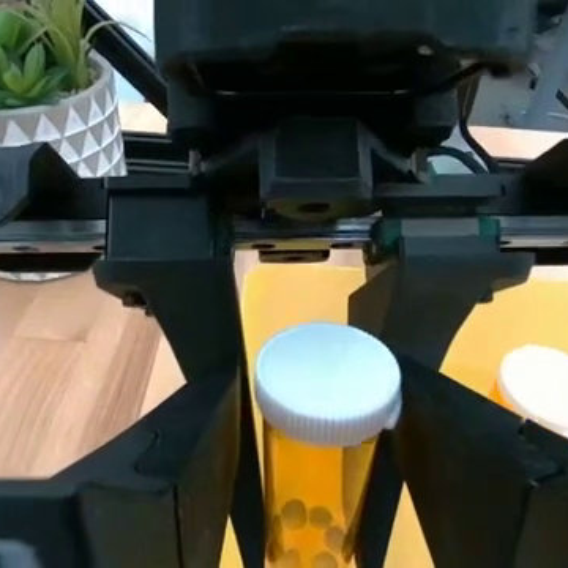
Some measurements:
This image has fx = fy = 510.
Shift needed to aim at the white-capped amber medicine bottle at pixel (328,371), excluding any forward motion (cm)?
0.1 right and 1.0 up

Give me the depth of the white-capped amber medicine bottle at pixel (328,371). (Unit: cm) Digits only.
9.0

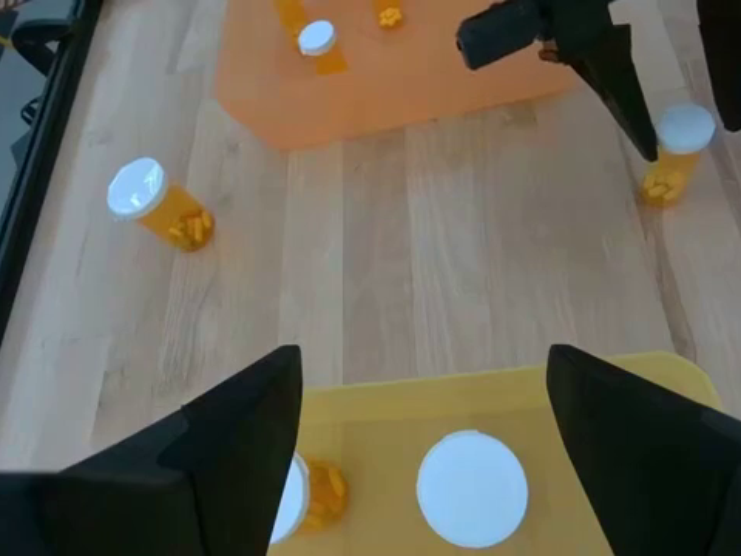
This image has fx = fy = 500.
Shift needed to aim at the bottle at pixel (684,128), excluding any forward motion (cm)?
13.7 right and 4.3 up

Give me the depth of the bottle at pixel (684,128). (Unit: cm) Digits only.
24.2

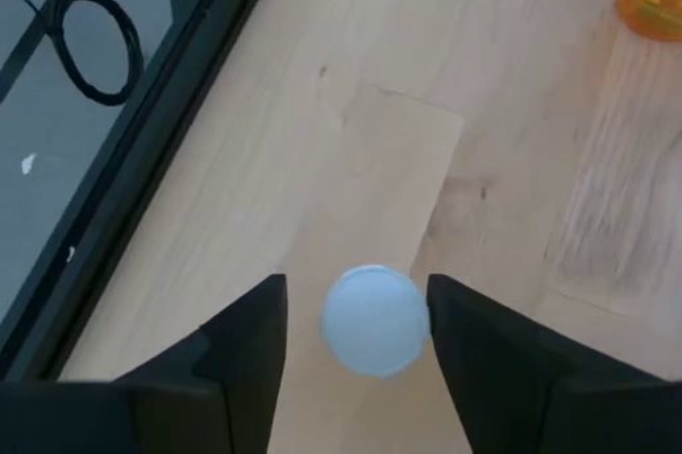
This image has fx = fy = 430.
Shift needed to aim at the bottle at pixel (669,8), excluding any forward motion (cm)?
12.7 right and 7.8 up

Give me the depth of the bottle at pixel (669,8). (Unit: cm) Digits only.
16.7

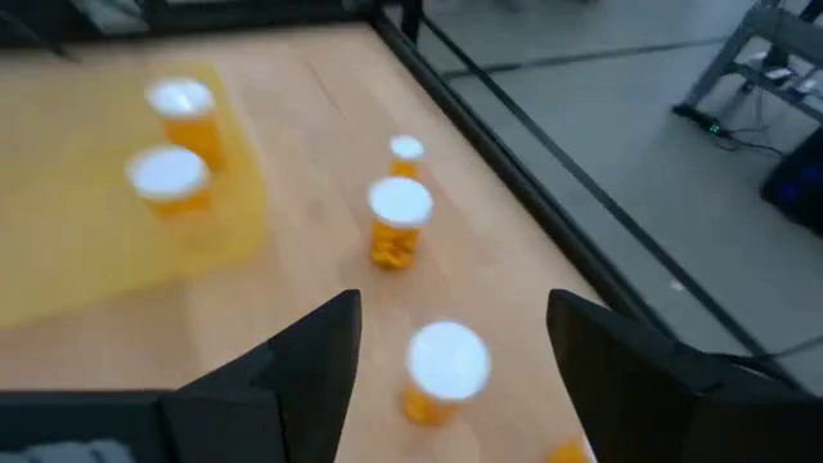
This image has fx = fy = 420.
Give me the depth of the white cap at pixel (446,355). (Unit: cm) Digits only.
22.7

